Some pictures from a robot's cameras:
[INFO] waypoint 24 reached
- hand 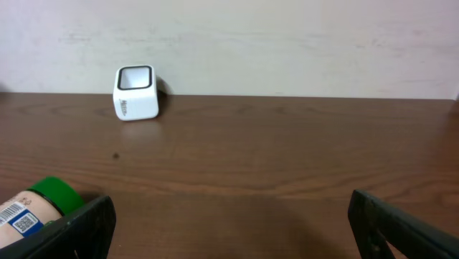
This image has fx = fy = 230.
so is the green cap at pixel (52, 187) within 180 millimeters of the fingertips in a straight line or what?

no

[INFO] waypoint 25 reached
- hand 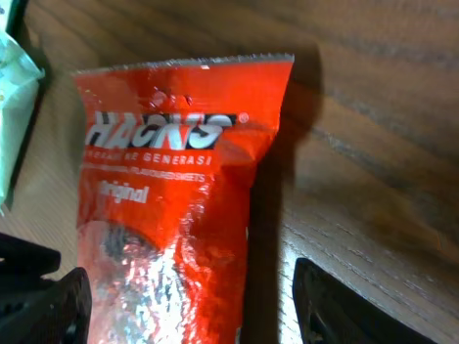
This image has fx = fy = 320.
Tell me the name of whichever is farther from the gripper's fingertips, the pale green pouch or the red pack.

the pale green pouch

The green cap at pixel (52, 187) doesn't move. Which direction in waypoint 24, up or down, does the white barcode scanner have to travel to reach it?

down

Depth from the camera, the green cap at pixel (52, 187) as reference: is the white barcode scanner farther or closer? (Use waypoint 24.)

farther

